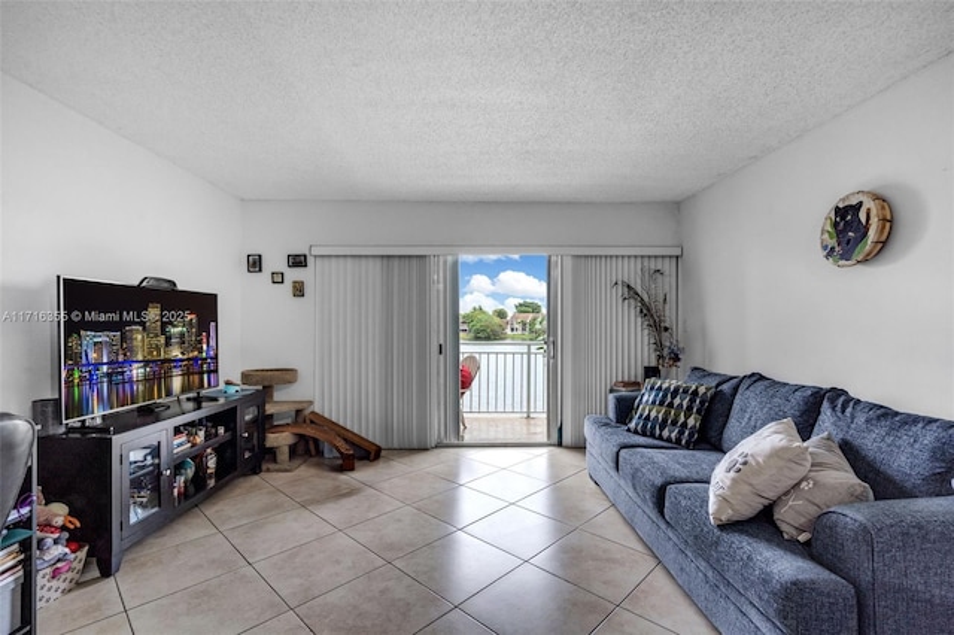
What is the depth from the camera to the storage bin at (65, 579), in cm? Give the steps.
Opposite edges: (87, 546), (39, 607)
Real size across the line of sight ≈ 35.3 cm
Size in the image = sqrt((87 - 39)^2 + (607 - 546)^2) = 78 px
Focal length ≈ 420 px
Distance from the camera = focal length * real size / size in the image = 420 * 35.3 / 78 = 190.1 cm
